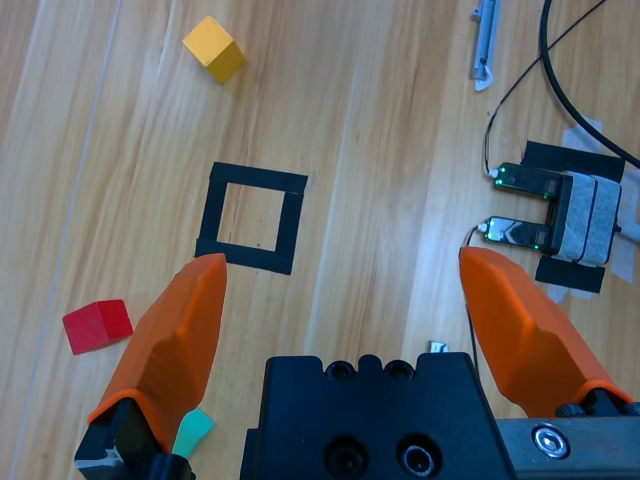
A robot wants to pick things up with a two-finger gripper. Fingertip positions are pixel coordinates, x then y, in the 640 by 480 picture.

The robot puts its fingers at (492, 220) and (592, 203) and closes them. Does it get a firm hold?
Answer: No

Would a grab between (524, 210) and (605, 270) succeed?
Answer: Yes

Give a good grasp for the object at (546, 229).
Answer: [[532, 259], [551, 165]]

